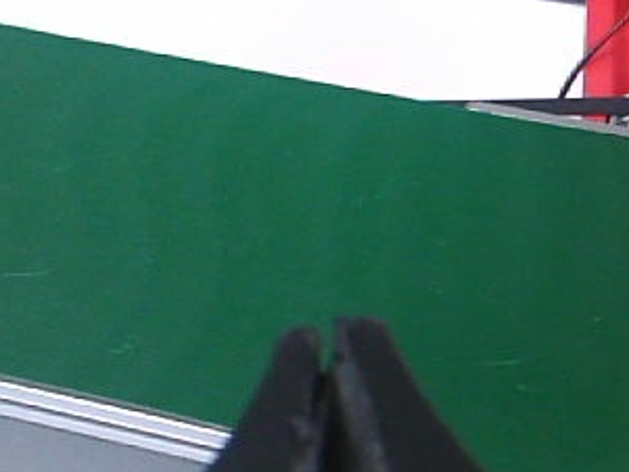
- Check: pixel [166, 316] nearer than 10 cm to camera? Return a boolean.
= False
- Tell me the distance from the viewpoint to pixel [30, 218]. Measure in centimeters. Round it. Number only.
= 35
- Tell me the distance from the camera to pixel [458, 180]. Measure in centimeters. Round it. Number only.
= 36
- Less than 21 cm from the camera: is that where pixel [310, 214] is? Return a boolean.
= False
